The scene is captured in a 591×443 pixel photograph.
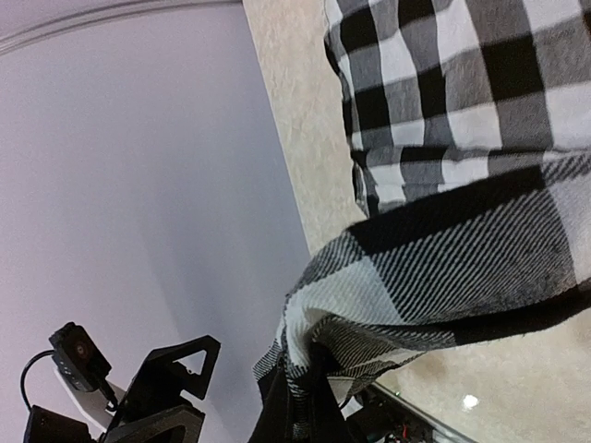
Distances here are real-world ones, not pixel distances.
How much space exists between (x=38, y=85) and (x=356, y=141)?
0.53 metres

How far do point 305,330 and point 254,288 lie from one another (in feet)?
1.58

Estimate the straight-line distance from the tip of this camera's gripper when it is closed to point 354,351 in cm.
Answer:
2.0

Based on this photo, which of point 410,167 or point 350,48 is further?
point 350,48

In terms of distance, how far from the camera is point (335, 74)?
33.2cm

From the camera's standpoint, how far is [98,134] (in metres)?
0.43

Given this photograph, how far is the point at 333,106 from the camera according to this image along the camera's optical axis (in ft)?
1.17

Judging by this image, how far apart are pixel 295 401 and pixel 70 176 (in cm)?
51.1

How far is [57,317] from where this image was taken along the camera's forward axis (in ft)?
1.31

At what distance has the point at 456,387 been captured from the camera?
288 mm

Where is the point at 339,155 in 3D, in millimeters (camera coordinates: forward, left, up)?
(379, -51, 79)

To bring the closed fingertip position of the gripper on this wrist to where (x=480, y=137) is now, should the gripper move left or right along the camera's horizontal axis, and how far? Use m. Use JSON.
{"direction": "right", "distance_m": 0.127}

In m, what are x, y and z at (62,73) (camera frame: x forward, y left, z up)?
(0.394, 0.403, 0.251)

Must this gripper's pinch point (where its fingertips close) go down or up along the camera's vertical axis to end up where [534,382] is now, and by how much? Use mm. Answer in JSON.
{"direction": "down", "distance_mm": 89}

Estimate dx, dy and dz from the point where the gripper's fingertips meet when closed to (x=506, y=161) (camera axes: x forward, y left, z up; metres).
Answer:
(0.074, -0.131, 0.089)

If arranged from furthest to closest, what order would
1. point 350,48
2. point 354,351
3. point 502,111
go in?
1. point 350,48
2. point 502,111
3. point 354,351

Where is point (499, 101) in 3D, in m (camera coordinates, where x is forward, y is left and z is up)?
(0.169, -0.134, 0.078)

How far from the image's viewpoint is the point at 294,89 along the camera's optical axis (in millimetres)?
422

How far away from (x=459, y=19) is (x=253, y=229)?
0.45 metres

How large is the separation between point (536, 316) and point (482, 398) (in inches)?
10.77

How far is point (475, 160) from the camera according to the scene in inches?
7.25

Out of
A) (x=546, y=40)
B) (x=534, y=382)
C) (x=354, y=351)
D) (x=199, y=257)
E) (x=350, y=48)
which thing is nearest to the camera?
(x=354, y=351)

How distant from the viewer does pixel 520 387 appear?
0.685ft

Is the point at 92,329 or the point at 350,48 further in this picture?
the point at 92,329

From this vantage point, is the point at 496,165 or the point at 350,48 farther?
the point at 350,48

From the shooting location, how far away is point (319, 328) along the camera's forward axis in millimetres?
81

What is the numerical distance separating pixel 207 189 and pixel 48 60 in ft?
1.27
